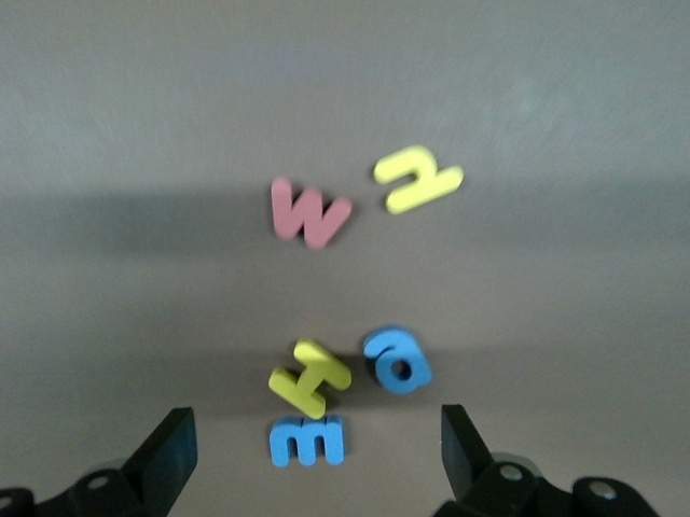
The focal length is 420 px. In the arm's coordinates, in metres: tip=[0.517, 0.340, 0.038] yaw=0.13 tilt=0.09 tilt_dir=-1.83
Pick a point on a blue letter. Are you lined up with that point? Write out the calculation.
Blue letter: at (300, 430)
Where the gripper would land: (326, 370)
Gap right in the image ≈ -0.013 m
Gap up in the image ≈ -0.033 m
Image right, in the arm's axes = (cos(yaw), sin(yaw)) = (cos(0.13), sin(0.13)) = (0.992, 0.130)
Image up, in the arm's axes = (-sin(yaw), cos(yaw)) = (-0.130, 0.992)
Move = gap right * image right + gap up * image up = -0.013 * (0.992, 0.130) + (-0.033) * (-0.130, 0.992) = (-0.009, -0.034) m
New position = tip + move = (0.517, 0.340) + (-0.009, -0.034) = (0.508, 0.306) m
Distance to move = sqrt((-0.009)^2 + (-0.034)^2) = 0.035 m
Lined up (within 0.02 m)? 0.035 >= 0.02, so no
